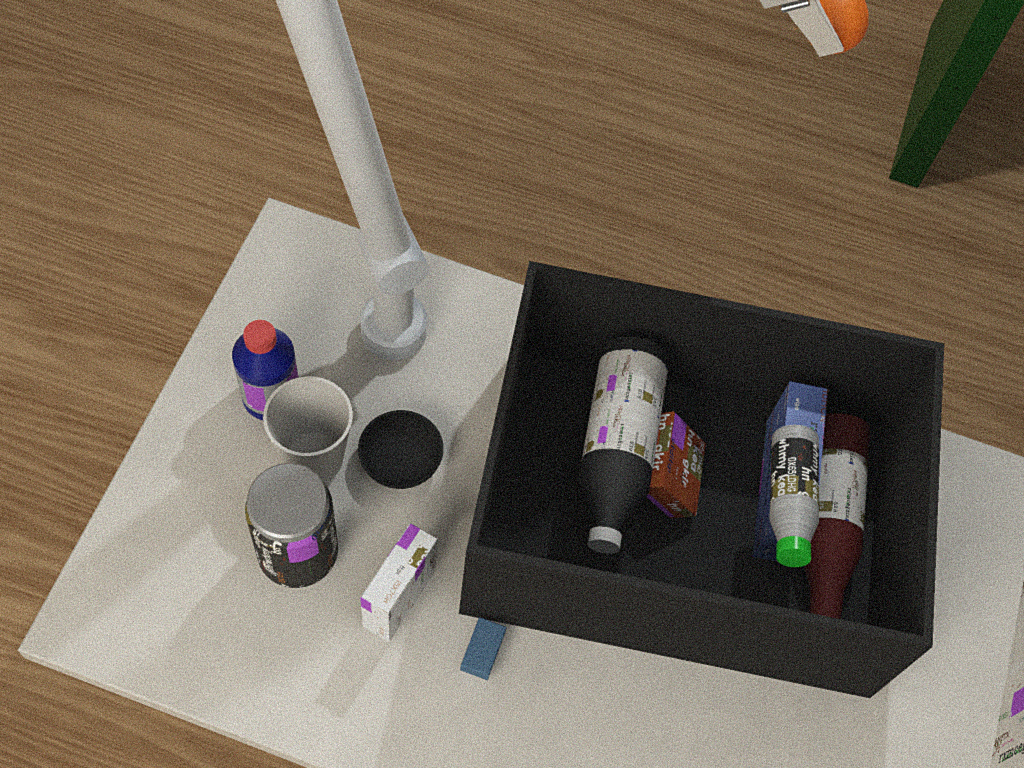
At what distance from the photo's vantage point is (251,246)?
1.450m

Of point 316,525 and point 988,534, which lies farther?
point 988,534

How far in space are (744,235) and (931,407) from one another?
1.175 m

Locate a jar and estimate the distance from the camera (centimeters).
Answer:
(292,525), 116.5 centimeters

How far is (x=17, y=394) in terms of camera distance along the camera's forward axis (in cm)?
212.3

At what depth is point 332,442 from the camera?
1.345 meters

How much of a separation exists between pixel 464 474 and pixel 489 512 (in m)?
0.049

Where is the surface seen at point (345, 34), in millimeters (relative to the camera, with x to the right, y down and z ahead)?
(-122, -256, 974)

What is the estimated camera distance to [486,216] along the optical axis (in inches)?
92.39

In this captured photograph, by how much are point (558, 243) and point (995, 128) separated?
891 millimetres

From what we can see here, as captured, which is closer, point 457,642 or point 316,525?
point 316,525

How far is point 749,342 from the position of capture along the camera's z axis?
4.279ft

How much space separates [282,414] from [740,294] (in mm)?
1204

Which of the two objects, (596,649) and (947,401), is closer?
(596,649)

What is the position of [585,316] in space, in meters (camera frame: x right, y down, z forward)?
(0.073, -0.067, 1.319)

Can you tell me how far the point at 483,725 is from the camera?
122.8 cm

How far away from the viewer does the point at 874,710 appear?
4.136 feet

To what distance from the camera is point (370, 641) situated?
1257mm
